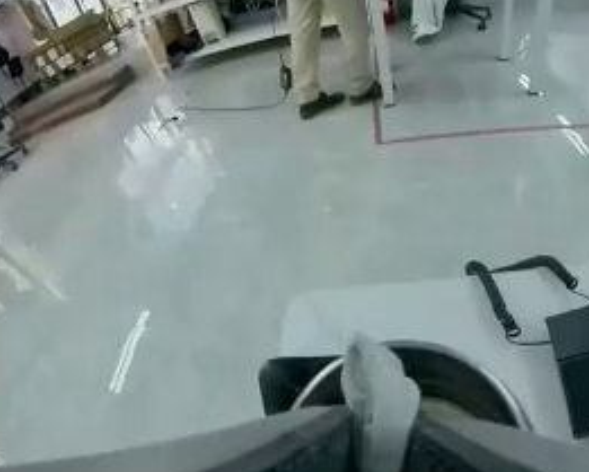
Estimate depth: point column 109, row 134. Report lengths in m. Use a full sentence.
In camera coordinates, point column 109, row 134 has a depth of 2.563 m.
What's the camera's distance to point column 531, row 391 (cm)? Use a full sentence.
The range from the camera to point column 531, row 391 is 25.1 cm.
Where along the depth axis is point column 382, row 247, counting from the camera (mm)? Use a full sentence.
The depth of point column 382, row 247 is 1017 mm.
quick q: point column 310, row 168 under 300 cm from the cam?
yes
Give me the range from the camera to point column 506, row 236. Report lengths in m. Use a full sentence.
In this image, the depth of point column 506, row 236 is roughly 0.882 m.
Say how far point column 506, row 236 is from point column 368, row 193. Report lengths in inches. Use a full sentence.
Going straight from point column 506, row 236 to point column 368, row 193 covers 20.0 in.
